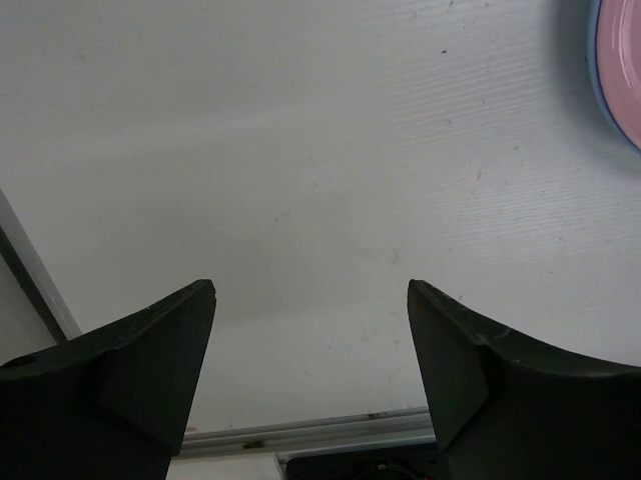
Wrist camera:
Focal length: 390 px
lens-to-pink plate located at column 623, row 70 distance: 22.6 cm.
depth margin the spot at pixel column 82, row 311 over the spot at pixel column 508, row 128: 7.8 cm.
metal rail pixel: column 331, row 433
